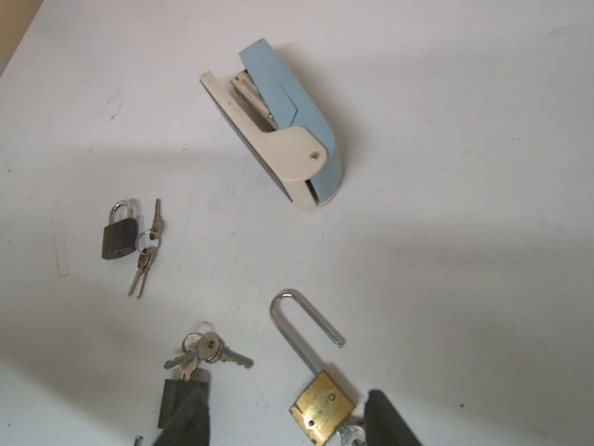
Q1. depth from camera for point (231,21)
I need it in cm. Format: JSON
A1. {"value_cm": 35}

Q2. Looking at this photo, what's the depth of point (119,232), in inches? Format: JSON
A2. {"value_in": 11}

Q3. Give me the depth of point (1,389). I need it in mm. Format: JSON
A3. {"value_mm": 282}

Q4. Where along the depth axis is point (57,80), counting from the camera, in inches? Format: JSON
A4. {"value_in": 17}

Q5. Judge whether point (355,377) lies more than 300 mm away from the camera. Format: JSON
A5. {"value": false}

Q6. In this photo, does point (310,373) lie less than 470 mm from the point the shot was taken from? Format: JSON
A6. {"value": true}

